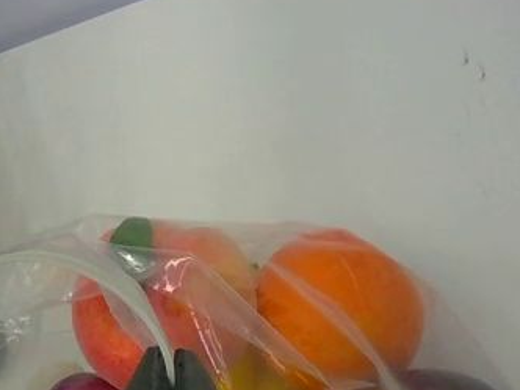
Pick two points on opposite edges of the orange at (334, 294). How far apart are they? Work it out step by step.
True span ≈ 7.0 cm
Edge pixels: (285, 245), (406, 366)
Apparent span = √((406 − 285)² + (366 − 245)²) = 171 px
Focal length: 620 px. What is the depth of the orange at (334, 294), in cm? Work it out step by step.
Depth = focal length × true span ÷ apparent span = 620 × 7.0 ÷ 171 = 25.4 cm
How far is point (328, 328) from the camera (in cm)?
23.8
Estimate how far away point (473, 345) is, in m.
0.310
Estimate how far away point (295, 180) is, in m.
0.406
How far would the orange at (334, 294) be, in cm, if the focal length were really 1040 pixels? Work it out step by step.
Depth = focal length × true span ÷ apparent span = 1040 × 7.0 ÷ 171 = 42.6 cm
